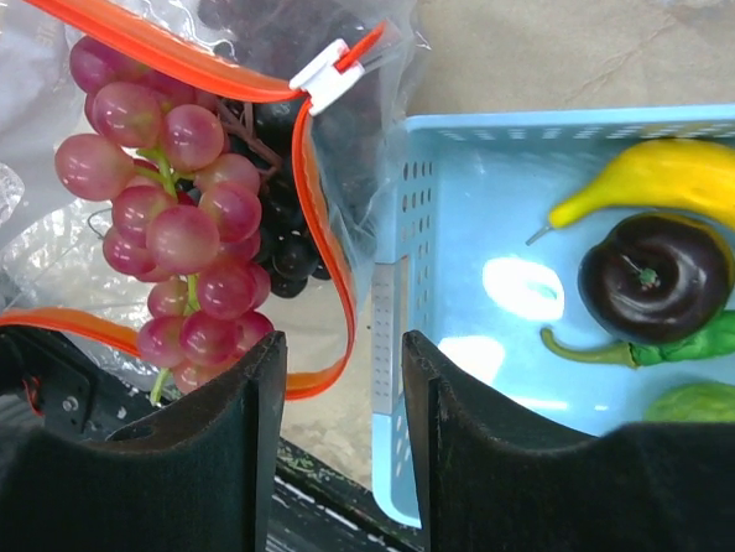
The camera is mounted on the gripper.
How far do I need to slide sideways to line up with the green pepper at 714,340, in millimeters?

Right by 178mm.

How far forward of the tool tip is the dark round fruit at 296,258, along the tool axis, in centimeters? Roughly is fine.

4cm.

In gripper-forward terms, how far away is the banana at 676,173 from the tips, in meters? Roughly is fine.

0.10m.

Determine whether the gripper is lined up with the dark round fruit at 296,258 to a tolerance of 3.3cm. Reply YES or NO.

YES.

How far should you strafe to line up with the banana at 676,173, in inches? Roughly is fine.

Right by 6in.

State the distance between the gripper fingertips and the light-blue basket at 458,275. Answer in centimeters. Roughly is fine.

17cm.

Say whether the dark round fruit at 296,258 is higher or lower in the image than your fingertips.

Higher.

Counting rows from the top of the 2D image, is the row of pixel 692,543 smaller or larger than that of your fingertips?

Larger.

